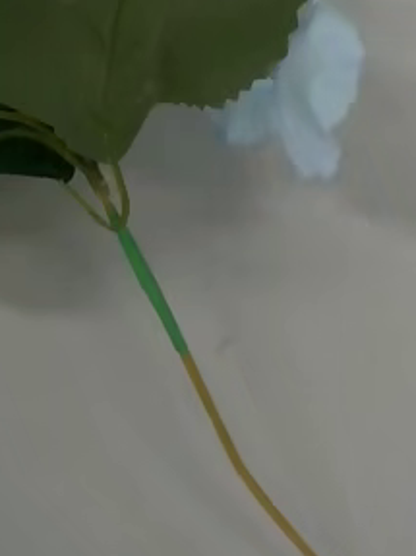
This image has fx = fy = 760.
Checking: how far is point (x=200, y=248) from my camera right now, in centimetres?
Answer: 26.3 cm
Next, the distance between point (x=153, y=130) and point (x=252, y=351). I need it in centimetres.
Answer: 8.3 cm
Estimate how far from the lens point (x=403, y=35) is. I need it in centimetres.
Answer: 24.0 cm
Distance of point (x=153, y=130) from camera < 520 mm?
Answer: Yep
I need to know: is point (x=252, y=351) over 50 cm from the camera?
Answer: Nope
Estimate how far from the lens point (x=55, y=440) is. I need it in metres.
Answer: 0.283 m
